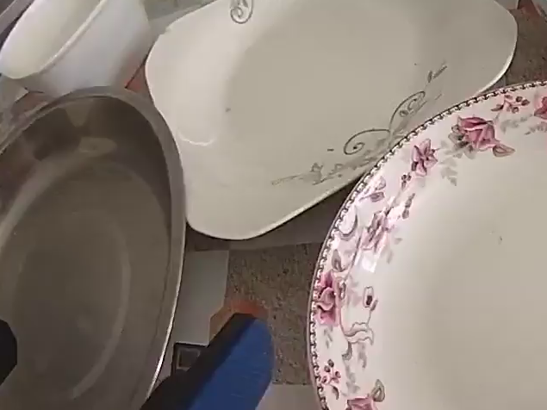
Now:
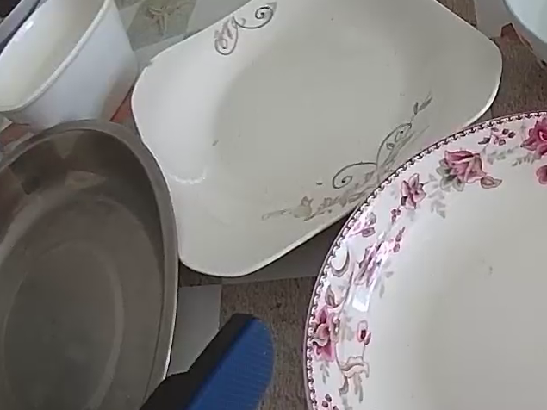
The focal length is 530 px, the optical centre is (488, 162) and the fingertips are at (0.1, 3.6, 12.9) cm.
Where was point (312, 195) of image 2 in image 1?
[323, 161]
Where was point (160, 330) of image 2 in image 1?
[165, 295]
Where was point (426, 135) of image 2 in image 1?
[439, 101]
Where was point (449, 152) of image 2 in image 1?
[461, 118]
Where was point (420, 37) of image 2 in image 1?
[436, 7]
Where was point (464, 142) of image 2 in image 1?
[477, 109]
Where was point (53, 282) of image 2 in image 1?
[62, 252]
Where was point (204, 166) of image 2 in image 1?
[216, 130]
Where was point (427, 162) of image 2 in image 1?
[439, 128]
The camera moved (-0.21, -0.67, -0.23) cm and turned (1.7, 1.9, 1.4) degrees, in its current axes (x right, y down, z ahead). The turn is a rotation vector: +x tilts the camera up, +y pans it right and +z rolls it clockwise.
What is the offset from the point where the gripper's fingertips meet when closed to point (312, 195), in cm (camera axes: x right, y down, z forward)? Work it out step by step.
Match in image 1: (323, 161)
Lens distortion: too large to triangulate
Estimated depth ≈ 22.6 cm
Right of the camera ≈ -7.8 cm
Down from the camera ≈ 1.4 cm
From the fingertips = (right, down, depth) − fingertips = (-7.8, 1.4, 22.6) − (0.1, 3.6, 12.9) = (-7.9, -2.2, 9.7) cm
If I closed now, would that point be between the fingertips? no
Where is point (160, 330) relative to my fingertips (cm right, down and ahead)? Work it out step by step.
Match in image 1: (165, 295)
Lens distortion: too large to triangulate
Estimated depth ≈ 17.0 cm
Right of the camera ≈ -12.7 cm
Down from the camera ≈ 6.5 cm
From the fingertips = (right, down, depth) − fingertips = (-12.7, 6.5, 17.0) − (0.1, 3.6, 12.9) = (-12.8, 2.9, 4.1) cm
If I closed now, would that point be between the fingertips? no
